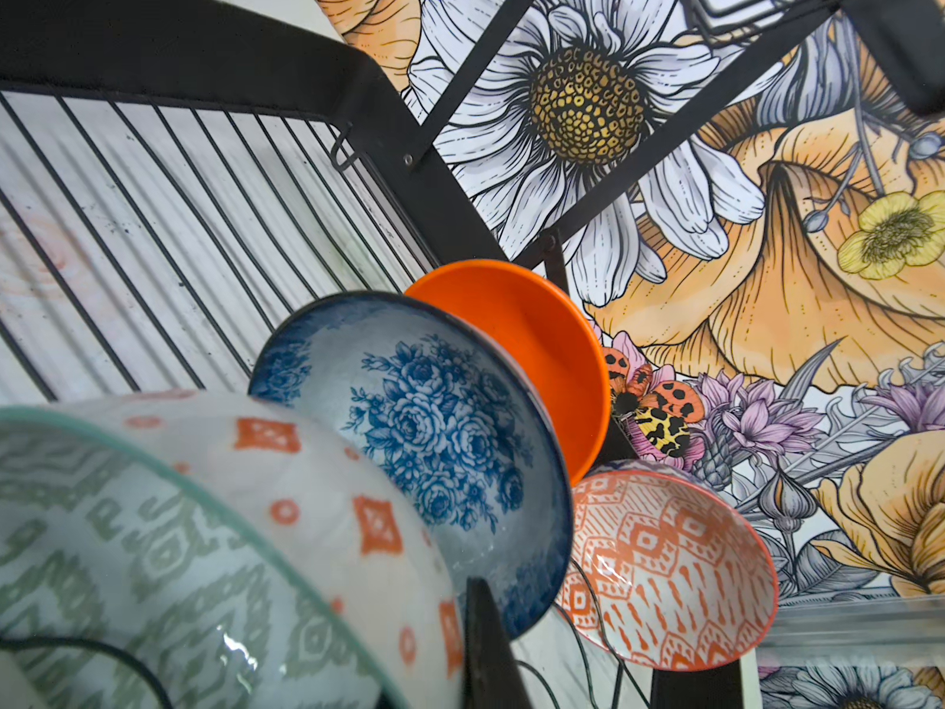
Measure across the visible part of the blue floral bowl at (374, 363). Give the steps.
Actual size ≈ 9.9 cm
Edge pixels: (308, 305), (567, 560)
Size in the image = √((567 − 308)² + (560 − 305)²) = 363 px
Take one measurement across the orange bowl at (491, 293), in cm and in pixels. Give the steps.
Actual size ≈ 9.1 cm
Edge pixels: (457, 261), (605, 430)
Size in the image = √((605 − 457)² + (430 − 261)²) = 225 px
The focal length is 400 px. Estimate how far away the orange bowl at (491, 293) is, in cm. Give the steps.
Distance from the camera = focal length × actual size / size in the image = 400 × 9.1 / 225 = 16.2 cm
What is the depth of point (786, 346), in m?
0.36
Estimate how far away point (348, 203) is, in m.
0.27
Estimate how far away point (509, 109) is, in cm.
37.8
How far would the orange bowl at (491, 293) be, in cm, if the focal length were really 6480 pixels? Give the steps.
Distance from the camera = focal length × actual size / size in the image = 6480 × 9.1 / 225 = 262.1 cm
